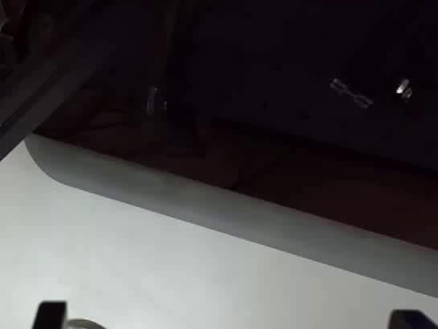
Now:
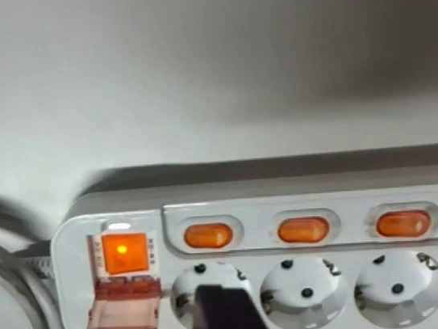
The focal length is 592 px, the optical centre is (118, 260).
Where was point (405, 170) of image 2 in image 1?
out of view
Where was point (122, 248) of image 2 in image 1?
out of view
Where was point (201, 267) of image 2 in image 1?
out of view
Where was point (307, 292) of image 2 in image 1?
out of view
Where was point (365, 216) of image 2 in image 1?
out of view
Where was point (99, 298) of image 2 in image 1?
out of view
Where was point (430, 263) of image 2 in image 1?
out of view
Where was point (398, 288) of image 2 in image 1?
out of view
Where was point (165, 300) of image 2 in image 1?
out of view
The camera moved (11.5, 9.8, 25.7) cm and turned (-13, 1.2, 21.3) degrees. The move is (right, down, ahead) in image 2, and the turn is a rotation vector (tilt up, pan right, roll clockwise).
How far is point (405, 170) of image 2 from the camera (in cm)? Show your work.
In image 1: out of view, so can't triangulate
Depth ~ 27.2 cm
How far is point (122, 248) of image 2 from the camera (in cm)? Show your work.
In image 1: out of view, so can't triangulate
Depth ~ 28.0 cm
